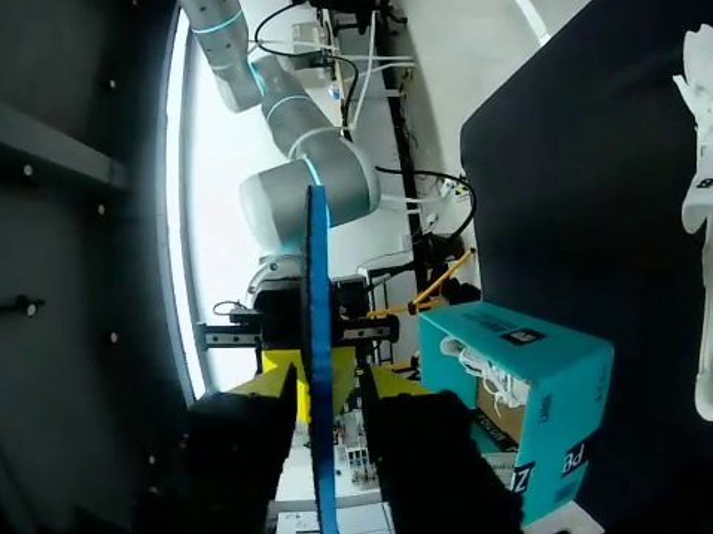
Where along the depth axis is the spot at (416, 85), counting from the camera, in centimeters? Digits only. 264.2
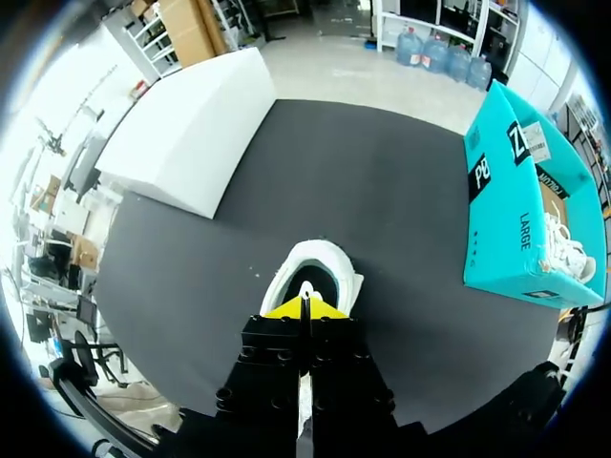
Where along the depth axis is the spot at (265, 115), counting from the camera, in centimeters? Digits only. 37.8
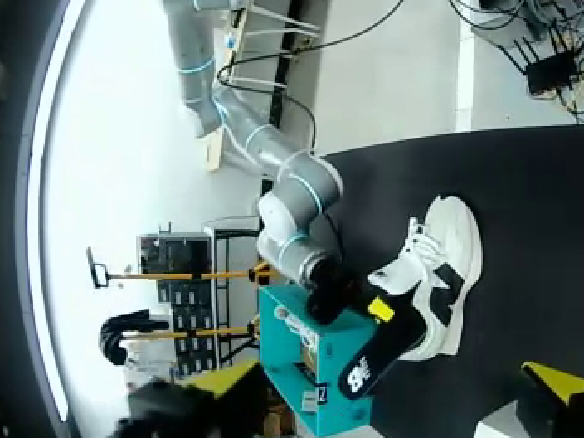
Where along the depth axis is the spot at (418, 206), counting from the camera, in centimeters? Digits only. 65.0
